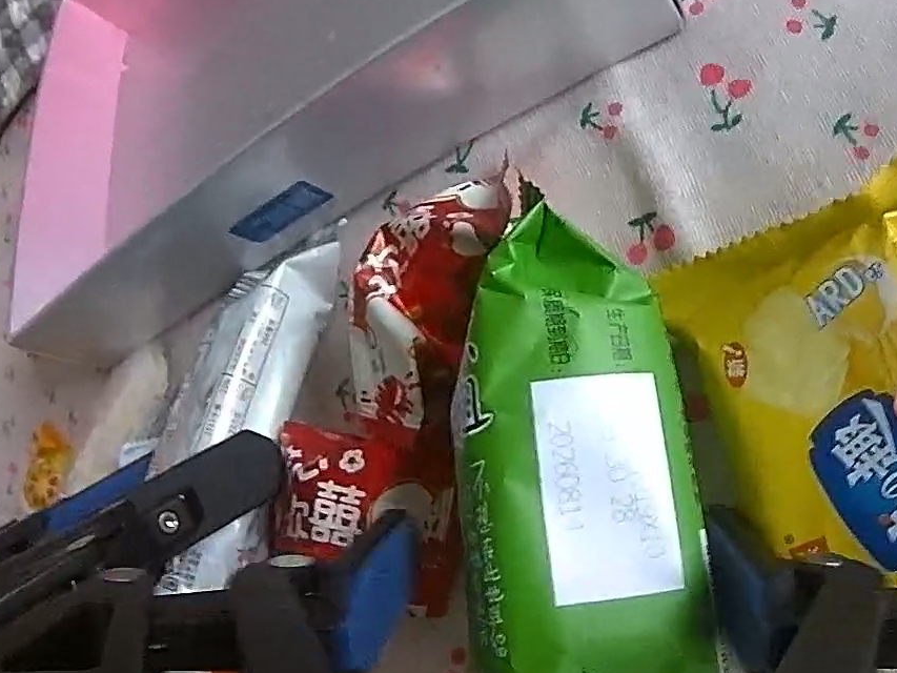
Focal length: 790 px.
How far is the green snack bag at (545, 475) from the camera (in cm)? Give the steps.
Actual size ≈ 4.0 cm
Opposite edges: (459, 485), (689, 459)
Apparent size = √((689 − 459)² + (485 − 459)²) = 231 px
Distance = focal length × actual size ÷ apparent size = 790 × 4.0 ÷ 231 = 13.7 cm
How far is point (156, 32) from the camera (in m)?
0.322
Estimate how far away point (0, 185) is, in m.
0.396
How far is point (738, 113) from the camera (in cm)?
17.9
